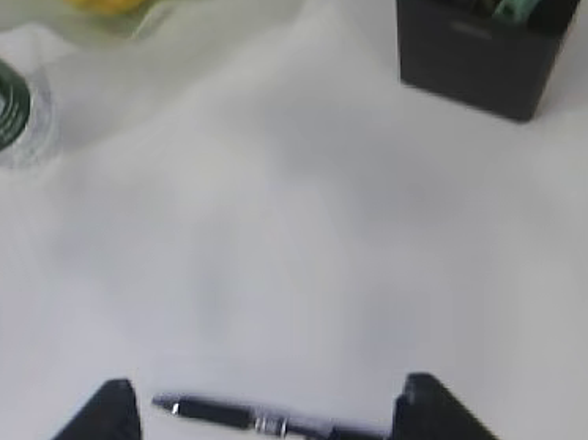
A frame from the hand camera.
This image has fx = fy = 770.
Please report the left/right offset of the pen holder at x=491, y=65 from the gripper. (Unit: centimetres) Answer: Roughly 11.3 cm right for the pen holder at x=491, y=65.
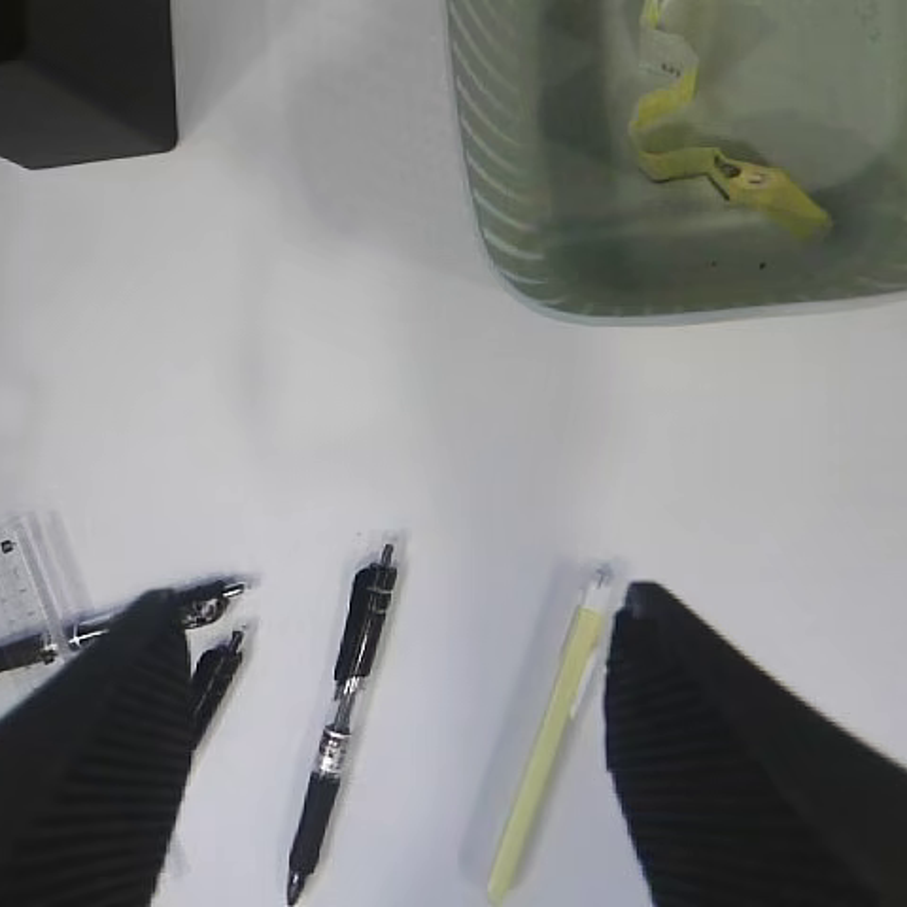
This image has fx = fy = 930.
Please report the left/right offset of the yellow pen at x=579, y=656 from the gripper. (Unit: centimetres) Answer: Roughly 7.0 cm right for the yellow pen at x=579, y=656.
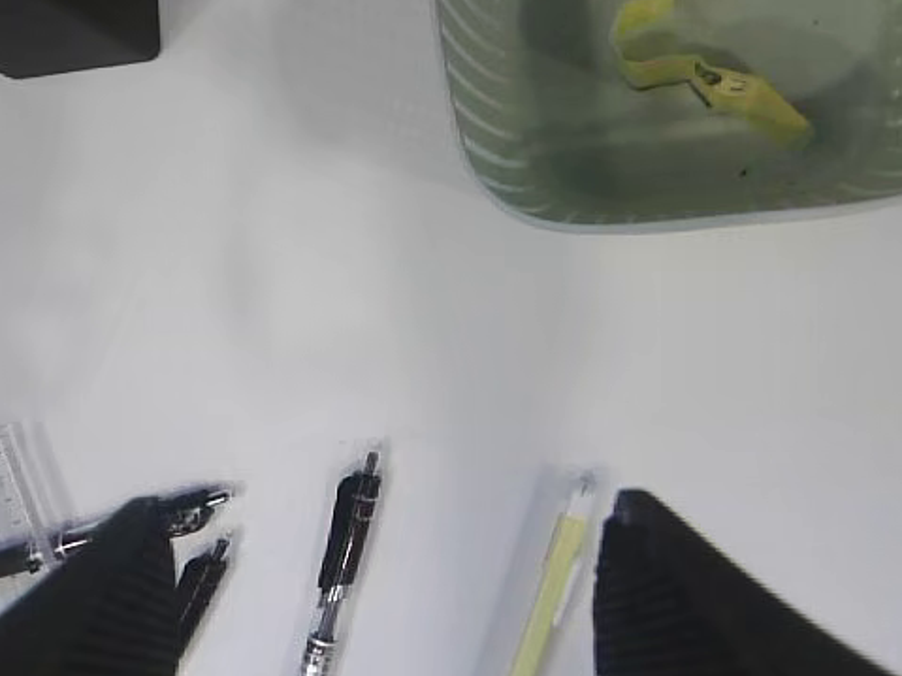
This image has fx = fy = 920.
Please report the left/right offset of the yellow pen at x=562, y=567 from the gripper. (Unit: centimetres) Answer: Roughly 6.9 cm right for the yellow pen at x=562, y=567.
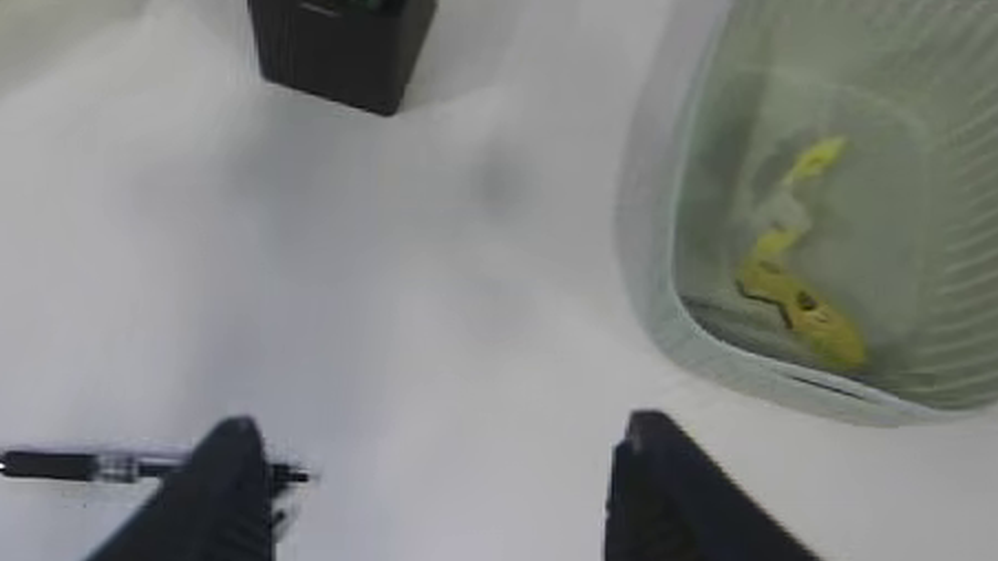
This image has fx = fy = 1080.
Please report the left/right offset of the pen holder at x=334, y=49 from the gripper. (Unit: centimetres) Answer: Roughly 3.9 cm left for the pen holder at x=334, y=49.
